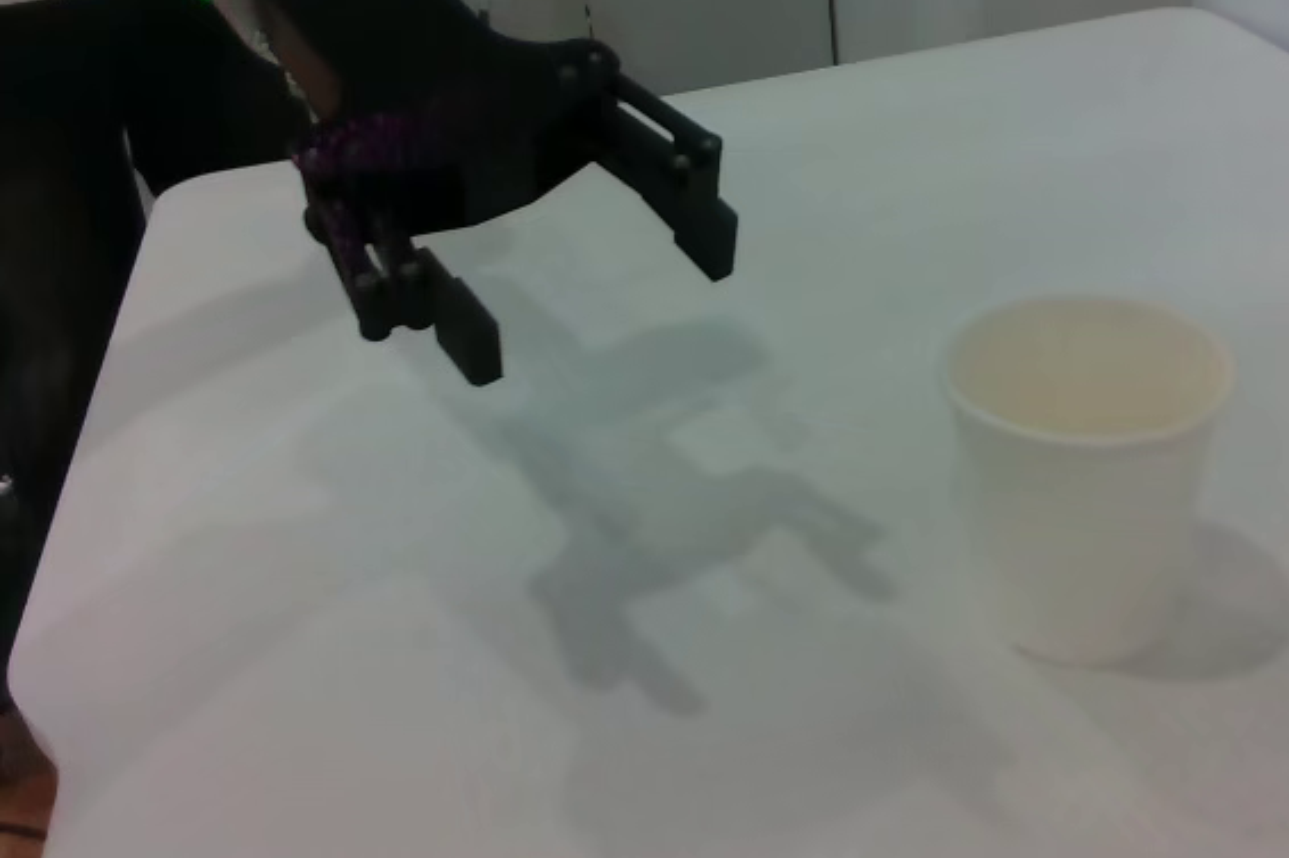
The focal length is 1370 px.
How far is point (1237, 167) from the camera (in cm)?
64.4
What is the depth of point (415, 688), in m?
0.393
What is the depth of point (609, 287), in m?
0.582
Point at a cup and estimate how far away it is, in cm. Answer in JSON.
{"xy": [1092, 472], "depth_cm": 33.6}
